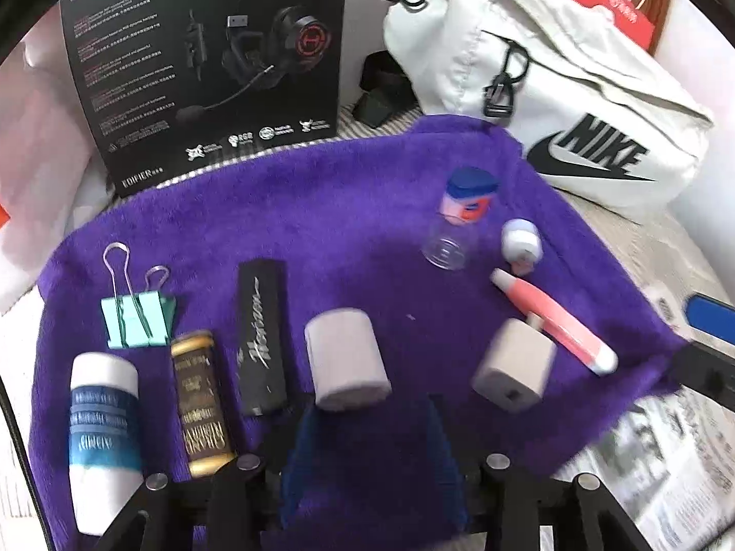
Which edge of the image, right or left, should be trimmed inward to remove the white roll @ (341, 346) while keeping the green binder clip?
Right

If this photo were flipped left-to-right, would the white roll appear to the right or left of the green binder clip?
Left

